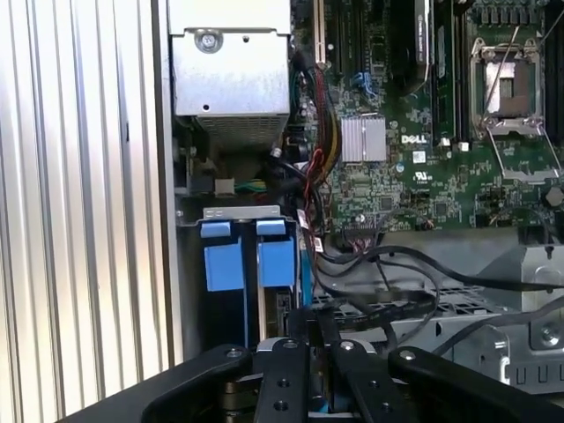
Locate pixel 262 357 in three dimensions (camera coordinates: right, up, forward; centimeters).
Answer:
(-0.6, -4.2, 10.5)

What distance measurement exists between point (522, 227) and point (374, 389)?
1.260ft

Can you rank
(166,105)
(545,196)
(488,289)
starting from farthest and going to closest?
(545,196), (488,289), (166,105)

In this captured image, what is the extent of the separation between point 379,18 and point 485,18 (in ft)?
0.356

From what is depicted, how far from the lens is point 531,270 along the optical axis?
280mm

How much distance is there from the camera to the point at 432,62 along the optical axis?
0.279m

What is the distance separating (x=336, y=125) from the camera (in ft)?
0.895

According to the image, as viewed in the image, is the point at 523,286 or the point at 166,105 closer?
the point at 166,105

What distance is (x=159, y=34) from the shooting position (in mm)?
181

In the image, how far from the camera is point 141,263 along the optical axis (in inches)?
13.23

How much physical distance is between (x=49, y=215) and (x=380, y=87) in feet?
1.116

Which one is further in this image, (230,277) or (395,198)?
(395,198)

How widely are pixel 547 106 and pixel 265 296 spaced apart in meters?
0.362

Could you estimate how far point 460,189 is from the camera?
35.9 centimetres

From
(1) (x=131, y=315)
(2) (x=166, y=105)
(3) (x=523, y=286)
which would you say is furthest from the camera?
(1) (x=131, y=315)

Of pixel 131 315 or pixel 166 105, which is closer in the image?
pixel 166 105

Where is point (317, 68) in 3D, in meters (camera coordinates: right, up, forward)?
(0.028, 0.115, 0.271)

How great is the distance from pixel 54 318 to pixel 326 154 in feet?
0.967

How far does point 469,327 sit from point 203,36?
0.858 feet

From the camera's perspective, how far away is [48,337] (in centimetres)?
32.7

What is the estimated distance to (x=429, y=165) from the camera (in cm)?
35.4

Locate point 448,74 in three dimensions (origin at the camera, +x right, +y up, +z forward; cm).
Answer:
(15.8, 13.4, 32.7)

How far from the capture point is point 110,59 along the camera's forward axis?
1.084 feet
